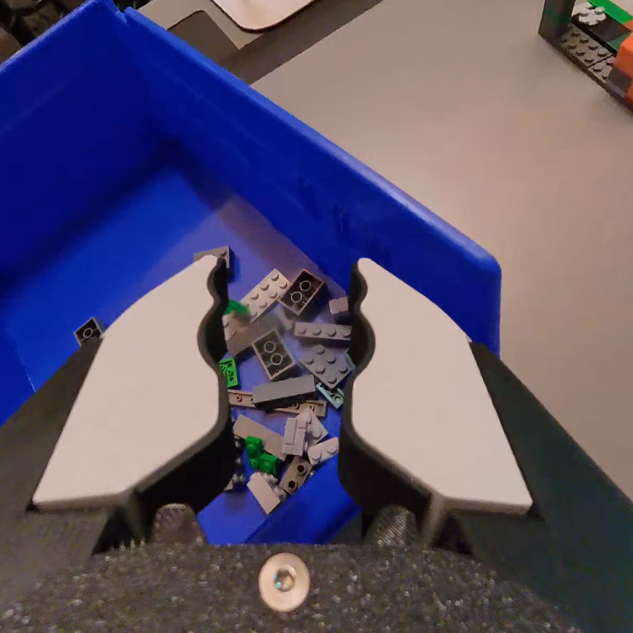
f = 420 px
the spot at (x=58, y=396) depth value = 75 millimeters
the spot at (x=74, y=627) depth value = 46 millimeters
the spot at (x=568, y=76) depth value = 263 millimeters
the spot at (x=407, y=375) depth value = 86 millimeters
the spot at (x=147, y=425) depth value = 72 millimeters
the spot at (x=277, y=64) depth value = 327 millimeters
